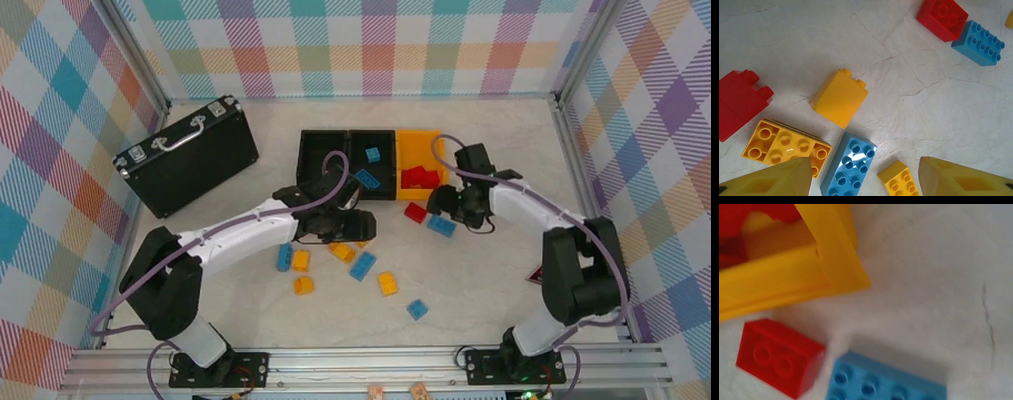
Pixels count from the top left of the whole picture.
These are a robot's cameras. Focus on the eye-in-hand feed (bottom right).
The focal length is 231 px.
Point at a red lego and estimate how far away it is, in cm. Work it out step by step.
Position in the image: (780, 357)
Opposite edges: (741, 336), (816, 376)
Apparent size = sqrt((816 - 741)^2 + (376 - 336)^2) = 85 px
Real size ≈ 5.1 cm
Depth = focal length * real size / apparent size = 231 * 5.1 / 85 = 13.9 cm
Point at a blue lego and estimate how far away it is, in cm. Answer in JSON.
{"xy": [885, 398], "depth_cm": 12.3}
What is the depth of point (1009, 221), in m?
0.108
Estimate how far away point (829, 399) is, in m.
0.131
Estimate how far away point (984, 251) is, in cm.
11.3
